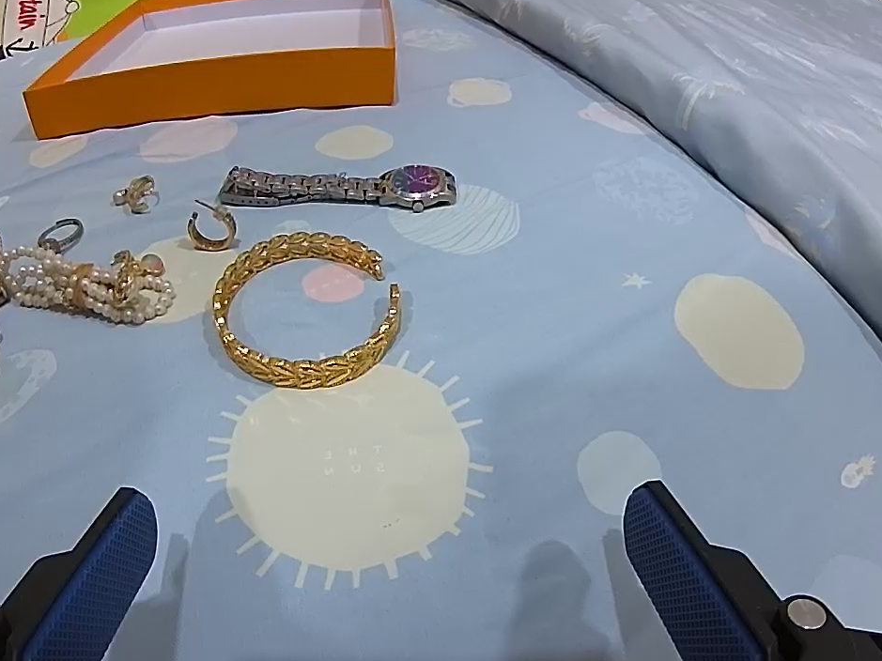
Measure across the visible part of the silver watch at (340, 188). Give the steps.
True span ≈ 9.1 cm
Edges: (221, 188), (456, 188)
Span in the image = 456 − 221 = 235 px
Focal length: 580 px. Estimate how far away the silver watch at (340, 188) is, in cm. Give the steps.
Depth = focal length × true span ÷ span in the image = 580 × 9.1 ÷ 235 = 22.5 cm
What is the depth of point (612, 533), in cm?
12.9
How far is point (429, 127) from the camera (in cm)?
26.5
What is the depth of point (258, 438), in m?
0.147
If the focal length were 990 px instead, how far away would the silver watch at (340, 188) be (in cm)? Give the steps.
Depth = focal length × true span ÷ span in the image = 990 × 9.1 ÷ 235 = 38.3 cm
